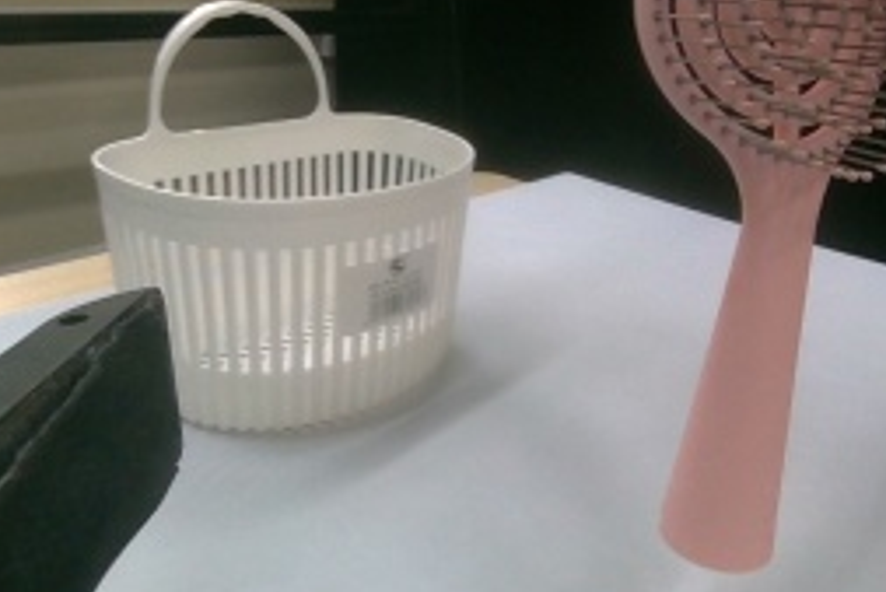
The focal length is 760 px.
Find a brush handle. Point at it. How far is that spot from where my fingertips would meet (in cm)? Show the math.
Where the fingertips would meet: at (528, 316), depth ≈ 11.4 cm
Brush handle: at (744, 373), depth ≈ 18.8 cm
Ahead = object depth - fingertip depth = 18.8 - 11.4 = 7.4 cm
Right of the fingertips ≈ 6.0 cm
Down from the fingertips ≈ 1.9 cm
Distance = √(ahead² + right² + down²) = √(7.4² + 6.0² + 1.9²) = 9.7 cm
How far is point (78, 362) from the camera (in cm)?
7.1
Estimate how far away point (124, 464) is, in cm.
7.7
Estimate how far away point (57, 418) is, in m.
0.066
